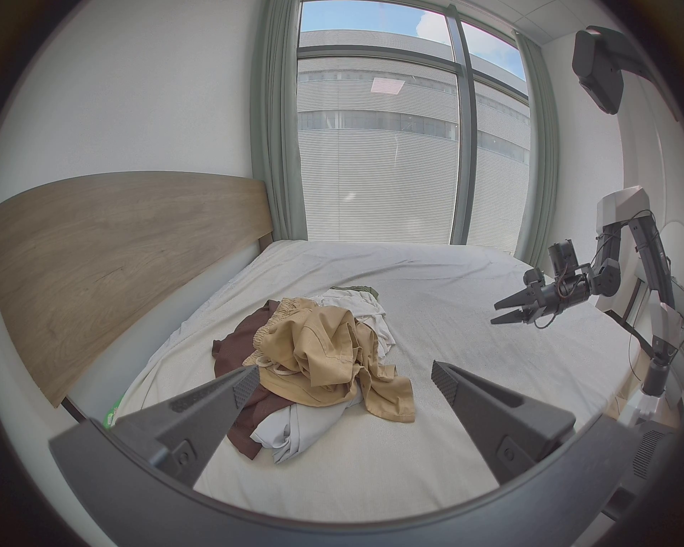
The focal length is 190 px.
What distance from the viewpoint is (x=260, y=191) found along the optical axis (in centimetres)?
117.2

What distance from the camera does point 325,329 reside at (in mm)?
334

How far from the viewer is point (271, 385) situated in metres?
0.28

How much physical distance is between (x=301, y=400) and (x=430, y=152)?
68.99 inches

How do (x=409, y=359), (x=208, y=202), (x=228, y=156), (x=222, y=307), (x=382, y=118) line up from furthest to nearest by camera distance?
(x=382, y=118) > (x=228, y=156) > (x=208, y=202) > (x=222, y=307) > (x=409, y=359)

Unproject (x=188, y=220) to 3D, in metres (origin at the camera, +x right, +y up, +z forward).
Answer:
(-0.563, 0.194, 0.544)

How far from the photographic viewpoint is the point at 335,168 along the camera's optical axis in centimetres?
133.2

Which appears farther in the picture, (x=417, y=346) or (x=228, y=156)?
(x=228, y=156)

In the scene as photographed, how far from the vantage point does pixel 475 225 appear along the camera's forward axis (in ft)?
4.67

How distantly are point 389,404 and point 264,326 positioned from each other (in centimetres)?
28.1

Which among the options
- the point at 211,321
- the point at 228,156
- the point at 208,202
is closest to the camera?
the point at 211,321

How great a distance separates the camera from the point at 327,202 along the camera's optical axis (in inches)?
56.07

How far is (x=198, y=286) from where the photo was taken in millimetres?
634

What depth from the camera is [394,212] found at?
4.797 feet

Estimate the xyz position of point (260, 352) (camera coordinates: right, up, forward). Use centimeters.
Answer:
(-14.5, -14.0, 30.0)

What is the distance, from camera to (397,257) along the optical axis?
1067 millimetres

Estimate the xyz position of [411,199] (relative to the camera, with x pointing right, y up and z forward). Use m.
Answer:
(0.576, 0.614, 1.423)

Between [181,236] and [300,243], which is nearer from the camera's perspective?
[181,236]

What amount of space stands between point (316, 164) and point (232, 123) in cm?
68.2

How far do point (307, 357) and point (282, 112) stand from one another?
147.2 cm

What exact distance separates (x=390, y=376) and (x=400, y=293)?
408 millimetres

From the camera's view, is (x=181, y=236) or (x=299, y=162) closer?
(x=181, y=236)
